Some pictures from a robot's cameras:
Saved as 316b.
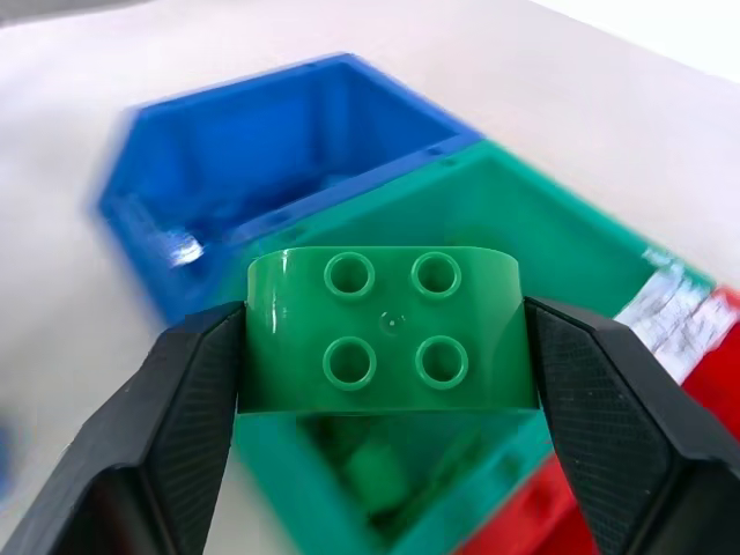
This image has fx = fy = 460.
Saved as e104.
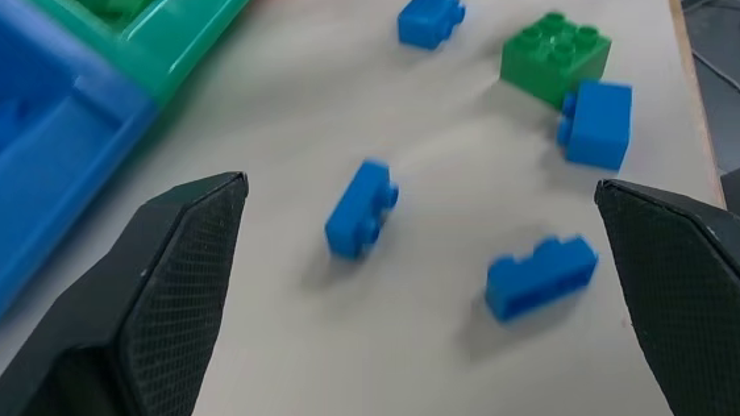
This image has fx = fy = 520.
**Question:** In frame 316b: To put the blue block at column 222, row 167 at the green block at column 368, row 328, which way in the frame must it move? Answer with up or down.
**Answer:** Down

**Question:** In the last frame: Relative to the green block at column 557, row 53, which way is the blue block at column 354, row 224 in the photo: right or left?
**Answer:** Left

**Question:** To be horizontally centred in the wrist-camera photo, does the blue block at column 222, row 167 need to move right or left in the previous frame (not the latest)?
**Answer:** Right

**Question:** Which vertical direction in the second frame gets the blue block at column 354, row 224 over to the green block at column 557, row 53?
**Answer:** Up

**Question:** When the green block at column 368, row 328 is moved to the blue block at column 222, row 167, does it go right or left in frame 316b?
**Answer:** Left

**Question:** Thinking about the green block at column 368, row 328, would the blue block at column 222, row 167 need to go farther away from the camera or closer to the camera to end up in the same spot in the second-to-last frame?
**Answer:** Closer

